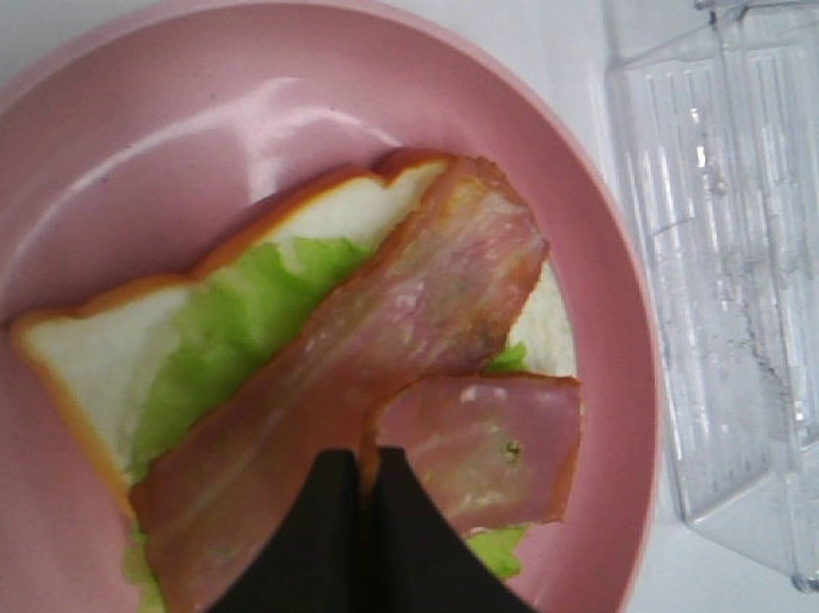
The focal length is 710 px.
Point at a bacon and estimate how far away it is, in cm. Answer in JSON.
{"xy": [433, 302], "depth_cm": 17.5}
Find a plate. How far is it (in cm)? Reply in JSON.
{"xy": [133, 147], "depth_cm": 15.8}
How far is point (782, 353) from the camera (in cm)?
21.6
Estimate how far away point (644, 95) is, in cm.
25.4
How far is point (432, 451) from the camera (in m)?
0.168
